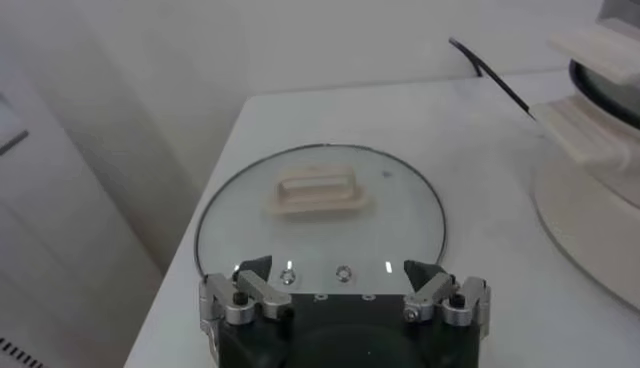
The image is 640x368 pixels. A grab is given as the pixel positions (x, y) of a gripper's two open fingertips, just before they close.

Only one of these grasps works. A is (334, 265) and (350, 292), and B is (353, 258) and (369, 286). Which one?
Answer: A

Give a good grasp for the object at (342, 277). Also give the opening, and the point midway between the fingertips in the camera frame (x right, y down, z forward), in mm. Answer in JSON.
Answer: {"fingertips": [[338, 263], [352, 292]], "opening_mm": 33, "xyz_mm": [22, 85, 304]}

